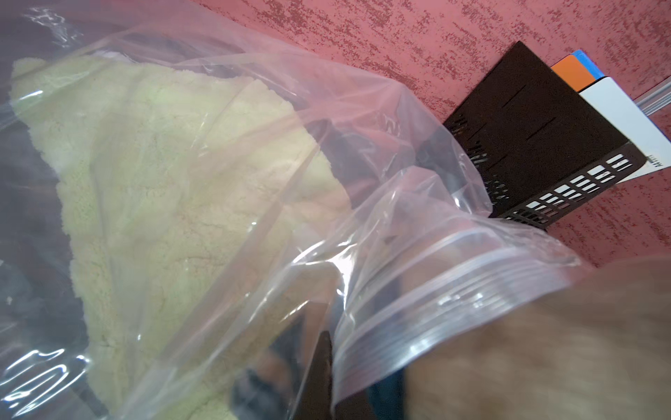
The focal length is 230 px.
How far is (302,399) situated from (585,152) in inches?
17.94

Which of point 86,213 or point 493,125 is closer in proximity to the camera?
point 86,213

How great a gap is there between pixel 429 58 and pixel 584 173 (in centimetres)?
30.6

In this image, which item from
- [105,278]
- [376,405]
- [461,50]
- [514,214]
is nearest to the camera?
[376,405]

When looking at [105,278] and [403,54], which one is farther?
[403,54]

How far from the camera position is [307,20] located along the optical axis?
404mm

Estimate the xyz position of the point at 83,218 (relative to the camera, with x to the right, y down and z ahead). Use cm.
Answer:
(-19.8, 0.8, 18.5)

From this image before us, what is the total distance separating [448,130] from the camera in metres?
0.541

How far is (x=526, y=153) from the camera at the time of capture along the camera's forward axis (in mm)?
386

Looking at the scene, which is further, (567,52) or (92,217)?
(567,52)

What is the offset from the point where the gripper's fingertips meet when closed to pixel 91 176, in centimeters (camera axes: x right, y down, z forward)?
(-20.3, -7.6, 10.1)

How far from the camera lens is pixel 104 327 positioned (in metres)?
0.165

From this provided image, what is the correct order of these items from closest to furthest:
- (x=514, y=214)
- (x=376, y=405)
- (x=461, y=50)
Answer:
(x=376, y=405), (x=514, y=214), (x=461, y=50)

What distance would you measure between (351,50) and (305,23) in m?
0.091

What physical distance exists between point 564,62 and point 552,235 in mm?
470

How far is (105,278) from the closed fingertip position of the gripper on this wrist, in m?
0.188

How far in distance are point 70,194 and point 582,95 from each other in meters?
0.614

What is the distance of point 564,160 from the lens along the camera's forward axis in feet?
1.120

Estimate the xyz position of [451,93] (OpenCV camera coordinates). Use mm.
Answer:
(254, -231, 508)

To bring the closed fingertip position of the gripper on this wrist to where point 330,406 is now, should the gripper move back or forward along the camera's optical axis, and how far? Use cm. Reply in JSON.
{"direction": "back", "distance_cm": 3.2}

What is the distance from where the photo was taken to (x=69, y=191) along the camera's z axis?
0.625 feet

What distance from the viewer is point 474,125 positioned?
1.581ft

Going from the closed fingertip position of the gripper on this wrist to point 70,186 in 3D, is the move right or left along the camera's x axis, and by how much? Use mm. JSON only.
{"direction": "left", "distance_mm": 216}

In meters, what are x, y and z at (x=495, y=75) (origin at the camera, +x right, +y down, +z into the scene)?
(0.316, -0.242, 0.457)

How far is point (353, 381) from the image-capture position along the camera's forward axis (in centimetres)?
7.0

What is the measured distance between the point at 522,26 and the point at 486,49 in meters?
0.057

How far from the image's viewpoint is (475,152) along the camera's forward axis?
1.545 ft
